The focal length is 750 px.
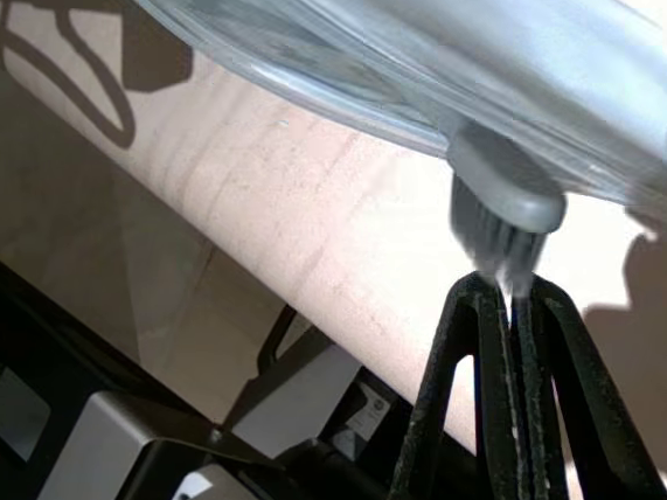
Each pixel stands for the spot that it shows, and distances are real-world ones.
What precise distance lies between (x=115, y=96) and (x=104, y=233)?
1152 mm

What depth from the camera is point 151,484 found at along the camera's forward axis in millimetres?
497

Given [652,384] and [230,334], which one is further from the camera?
[230,334]

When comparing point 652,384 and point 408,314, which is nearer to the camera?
point 652,384

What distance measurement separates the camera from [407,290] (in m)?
0.289

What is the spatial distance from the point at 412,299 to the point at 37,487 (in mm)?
378

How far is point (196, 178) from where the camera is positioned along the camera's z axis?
0.338 metres

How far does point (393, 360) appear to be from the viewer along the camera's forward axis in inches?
11.67

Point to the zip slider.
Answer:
[504,201]

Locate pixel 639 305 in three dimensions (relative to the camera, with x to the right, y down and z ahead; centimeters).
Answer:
(10.3, 1.9, 24.6)

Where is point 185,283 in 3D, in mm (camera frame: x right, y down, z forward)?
(-262, 61, 1376)

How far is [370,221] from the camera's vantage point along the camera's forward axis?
295 mm

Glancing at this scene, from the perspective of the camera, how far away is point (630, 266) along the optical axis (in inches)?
9.70

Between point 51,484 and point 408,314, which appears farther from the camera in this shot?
point 51,484

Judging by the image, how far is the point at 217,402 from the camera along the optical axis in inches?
53.68

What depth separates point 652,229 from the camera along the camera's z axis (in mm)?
242

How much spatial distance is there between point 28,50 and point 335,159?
0.173 m
